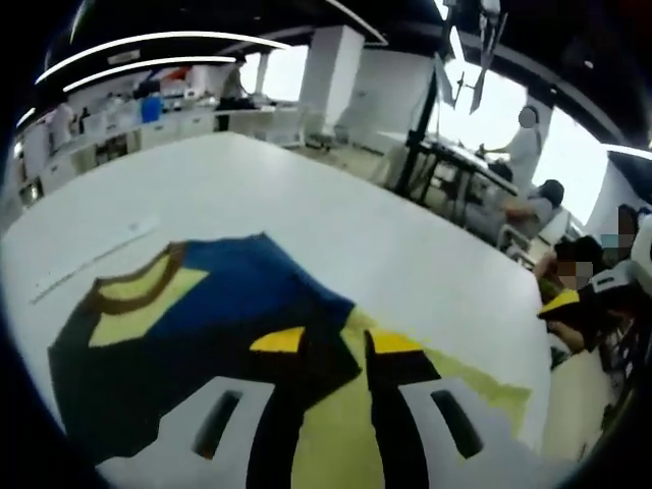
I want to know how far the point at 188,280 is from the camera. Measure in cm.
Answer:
18 cm.
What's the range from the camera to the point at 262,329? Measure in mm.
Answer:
160 mm.
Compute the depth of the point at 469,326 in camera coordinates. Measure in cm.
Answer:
20 cm.
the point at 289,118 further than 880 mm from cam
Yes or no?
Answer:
Yes.
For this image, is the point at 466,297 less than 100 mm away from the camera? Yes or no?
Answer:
No.
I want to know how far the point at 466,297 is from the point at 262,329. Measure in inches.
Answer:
10 in.
